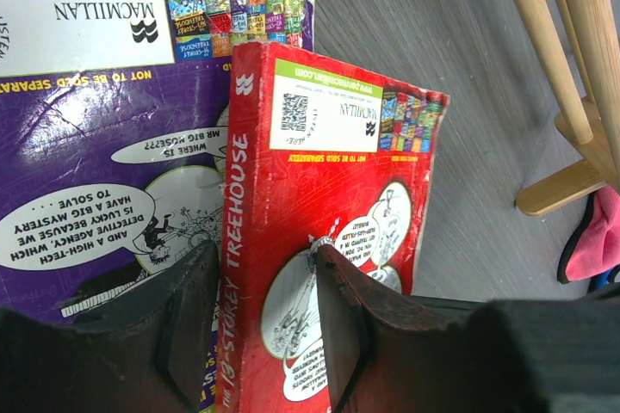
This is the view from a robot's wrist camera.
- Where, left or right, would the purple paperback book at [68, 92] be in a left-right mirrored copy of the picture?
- Right
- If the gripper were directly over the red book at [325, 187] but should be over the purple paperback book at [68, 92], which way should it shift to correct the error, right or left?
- Left
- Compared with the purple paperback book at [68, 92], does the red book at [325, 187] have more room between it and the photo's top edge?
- Yes
